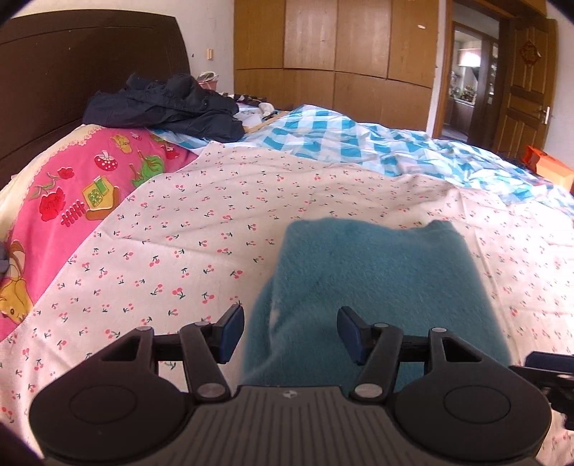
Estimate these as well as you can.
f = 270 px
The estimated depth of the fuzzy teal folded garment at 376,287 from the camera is 20.1 centimeters.
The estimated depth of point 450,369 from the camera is 6.2 centimeters.
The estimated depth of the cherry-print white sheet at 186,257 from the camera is 30.6 centimeters.
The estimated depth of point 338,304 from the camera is 18.5 centimeters.
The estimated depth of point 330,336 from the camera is 16.3 centimeters.
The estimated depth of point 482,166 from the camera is 71.2 centimeters.
